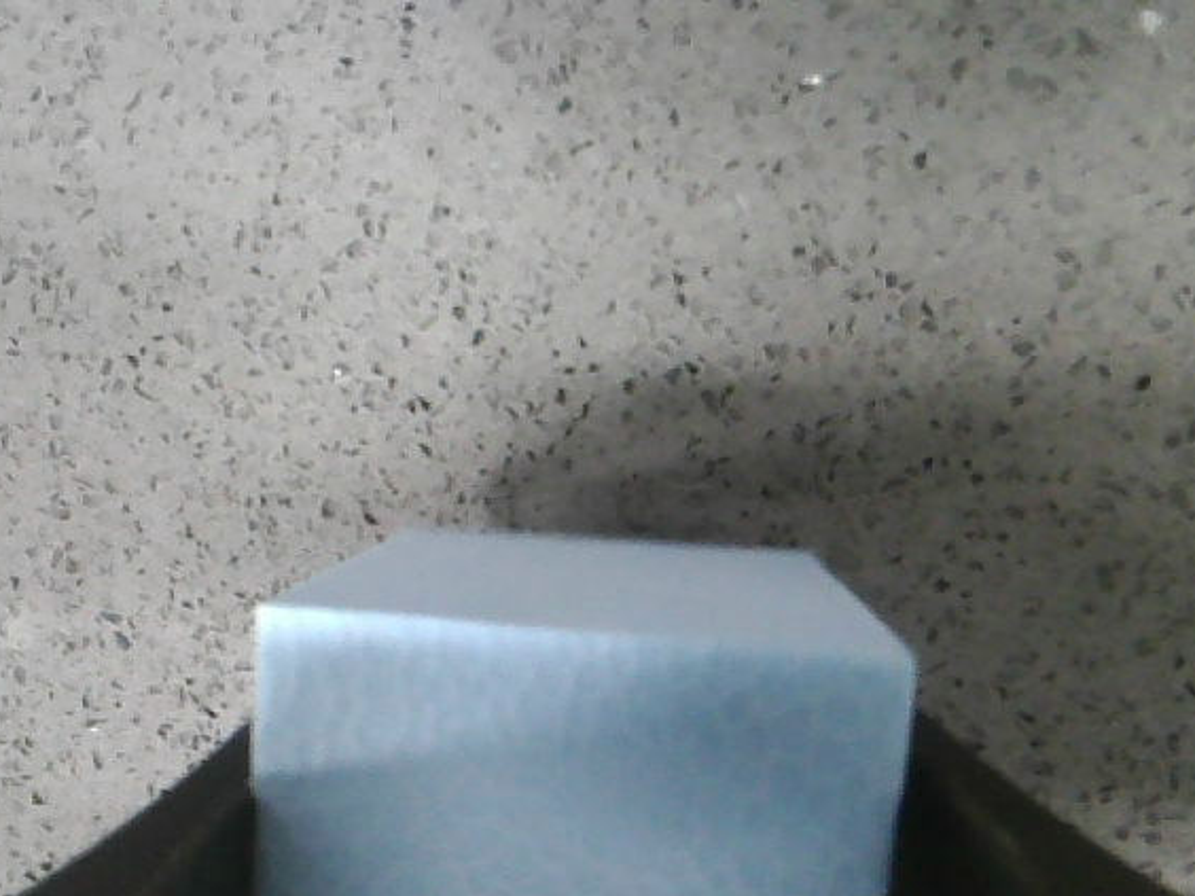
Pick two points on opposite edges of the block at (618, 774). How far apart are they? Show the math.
Actual span ≈ 5.6 cm
Opposite edges: (253, 774), (905, 774)
Span in the image = 905 - 253 = 652 px
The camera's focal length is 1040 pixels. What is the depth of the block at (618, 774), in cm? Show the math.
Depth = focal length * actual span / span in the image = 1040 * 5.6 / 652 = 8.9 cm
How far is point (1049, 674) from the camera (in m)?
0.158
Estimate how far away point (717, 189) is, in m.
0.162
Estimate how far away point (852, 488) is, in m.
0.161
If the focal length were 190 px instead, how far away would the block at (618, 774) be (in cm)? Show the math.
Depth = focal length * actual span / span in the image = 190 * 5.6 / 652 = 1.6 cm
